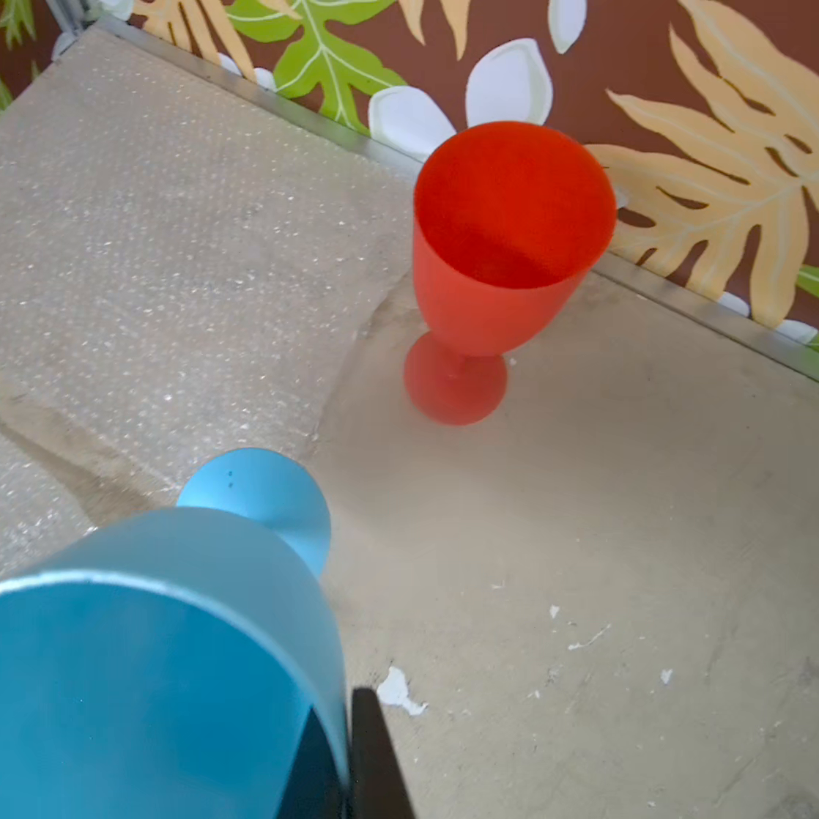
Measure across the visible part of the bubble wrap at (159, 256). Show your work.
True size ≈ 30.7 cm
Opposite edges: (51, 407), (264, 110)
Size in the image = √((264 - 51)² + (407 - 110)²) = 365 px
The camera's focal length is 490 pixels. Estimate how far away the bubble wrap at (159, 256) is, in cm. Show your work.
Distance = focal length × true size / size in the image = 490 × 30.7 / 365 = 41.2 cm
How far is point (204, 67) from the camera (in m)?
0.502
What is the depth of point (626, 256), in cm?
40.8
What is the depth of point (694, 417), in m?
0.346
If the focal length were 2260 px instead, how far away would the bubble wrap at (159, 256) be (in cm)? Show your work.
Distance = focal length × true size / size in the image = 2260 × 30.7 / 365 = 190.1 cm
